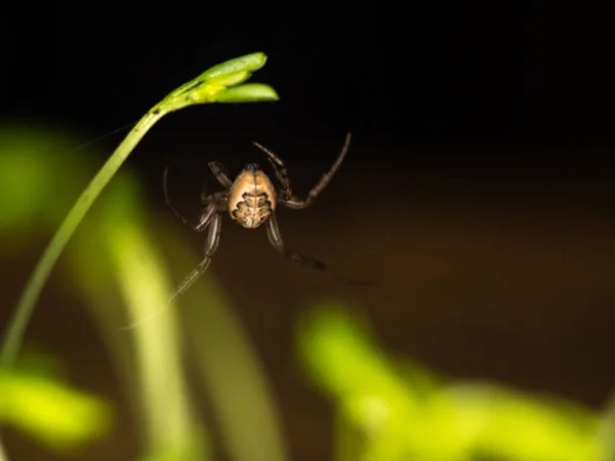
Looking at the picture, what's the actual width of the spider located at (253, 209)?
1.4 cm
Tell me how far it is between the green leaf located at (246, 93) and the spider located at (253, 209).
2.8 cm
